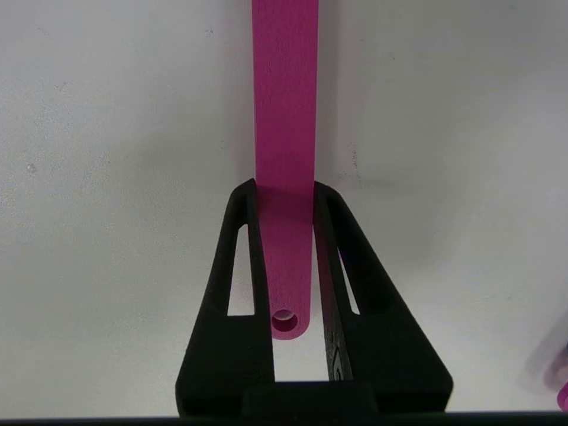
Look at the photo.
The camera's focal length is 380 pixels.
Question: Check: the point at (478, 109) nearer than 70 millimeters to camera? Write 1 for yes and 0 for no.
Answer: 0

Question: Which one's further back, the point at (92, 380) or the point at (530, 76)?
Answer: point at (92, 380)

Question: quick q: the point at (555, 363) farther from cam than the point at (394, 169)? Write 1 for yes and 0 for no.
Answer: 1

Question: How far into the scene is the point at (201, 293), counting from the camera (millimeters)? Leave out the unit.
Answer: 138

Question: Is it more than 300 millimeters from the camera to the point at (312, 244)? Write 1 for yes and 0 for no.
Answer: 0

